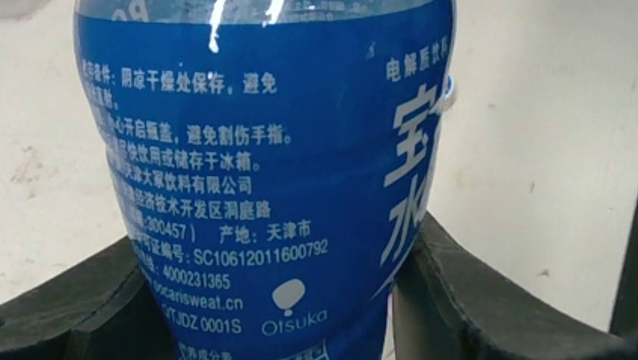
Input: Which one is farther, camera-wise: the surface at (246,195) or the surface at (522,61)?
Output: The surface at (522,61)
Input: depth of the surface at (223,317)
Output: 0.090 metres
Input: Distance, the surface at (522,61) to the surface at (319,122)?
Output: 0.368 metres
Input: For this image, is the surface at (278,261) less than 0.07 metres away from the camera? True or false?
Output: False
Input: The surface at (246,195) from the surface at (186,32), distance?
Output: 0.021 metres
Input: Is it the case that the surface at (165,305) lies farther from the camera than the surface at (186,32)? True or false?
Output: True
